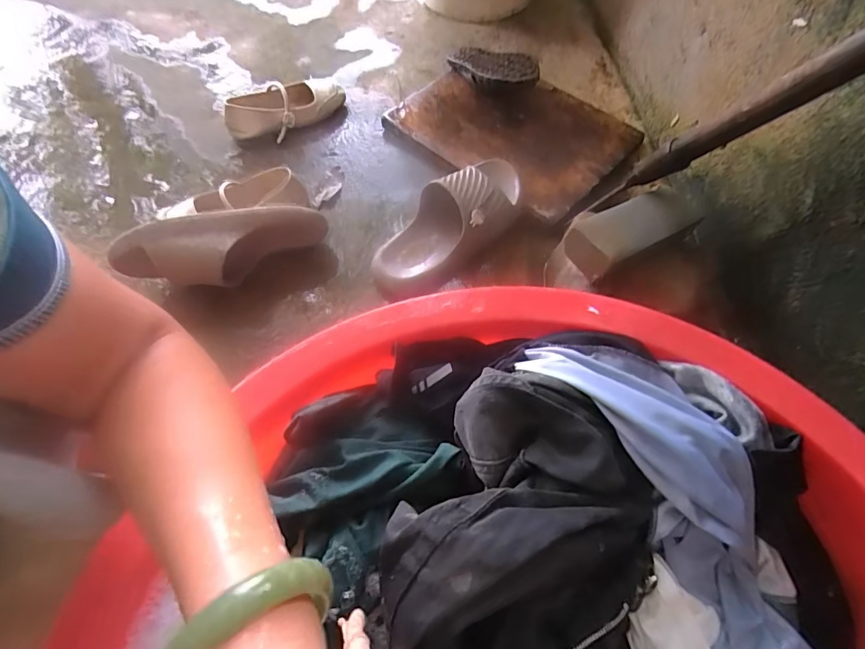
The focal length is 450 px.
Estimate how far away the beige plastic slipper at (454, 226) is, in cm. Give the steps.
Opposite edges: (373, 272), (517, 173)
True size parallel to the image plane ~ 25.6 cm
Size in the image = sqrt((517 - 373)**2 + (272 - 173)**2) = 175 px
Distance from the camera = focal length * true size / size in the image = 450 * 25.6 / 175 = 65.8 cm
